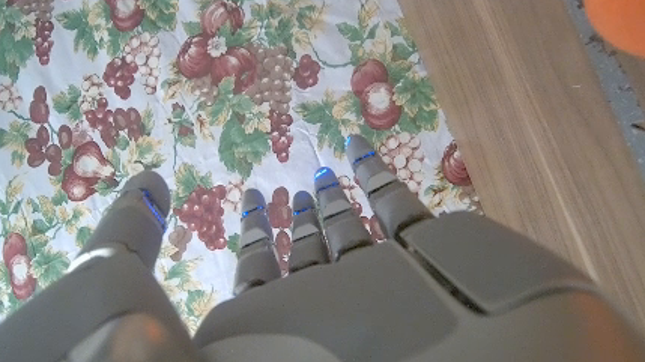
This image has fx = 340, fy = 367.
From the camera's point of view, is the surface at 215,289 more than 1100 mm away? no
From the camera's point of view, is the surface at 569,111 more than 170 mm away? yes
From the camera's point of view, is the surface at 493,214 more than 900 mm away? no
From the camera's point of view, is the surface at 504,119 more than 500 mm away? no
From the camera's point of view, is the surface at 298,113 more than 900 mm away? no
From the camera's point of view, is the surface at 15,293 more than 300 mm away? yes
